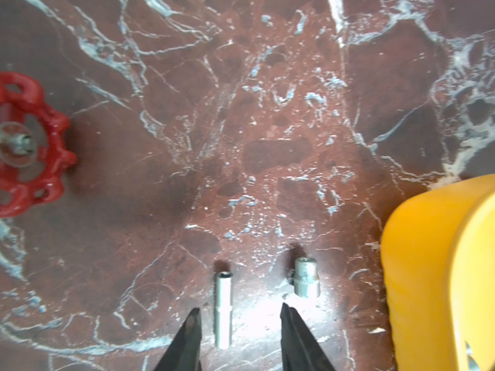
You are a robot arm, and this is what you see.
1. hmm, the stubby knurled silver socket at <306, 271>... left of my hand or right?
The stubby knurled silver socket at <306, 271>? right.
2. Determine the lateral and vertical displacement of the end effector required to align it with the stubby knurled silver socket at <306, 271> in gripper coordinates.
To center the stubby knurled silver socket at <306, 271> on the tool axis, the gripper moves 4.5cm to the right and 3.1cm down.
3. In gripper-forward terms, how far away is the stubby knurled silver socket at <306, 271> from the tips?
The stubby knurled silver socket at <306, 271> is 5.5cm ahead.
